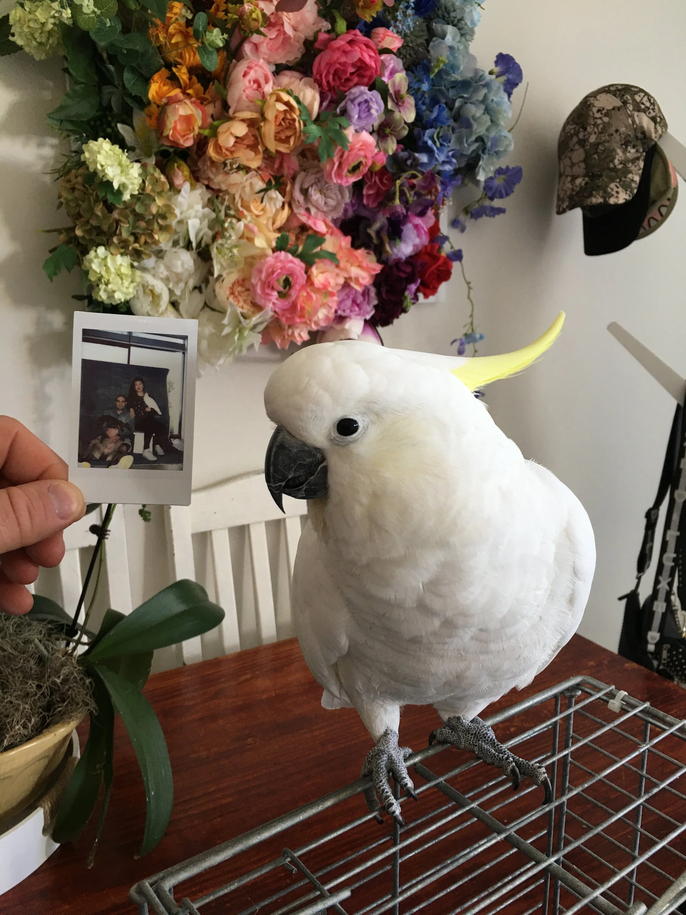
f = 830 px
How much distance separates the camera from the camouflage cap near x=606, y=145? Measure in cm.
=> 82.6
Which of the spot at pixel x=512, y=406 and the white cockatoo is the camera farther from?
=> spot at pixel x=512, y=406
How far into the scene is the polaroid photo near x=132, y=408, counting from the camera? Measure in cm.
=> 41.0
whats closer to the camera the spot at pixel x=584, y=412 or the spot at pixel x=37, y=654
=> spot at pixel x=37, y=654
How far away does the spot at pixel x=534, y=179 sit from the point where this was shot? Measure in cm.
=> 94.0
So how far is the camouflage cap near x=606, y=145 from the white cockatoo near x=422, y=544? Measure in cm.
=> 61.6
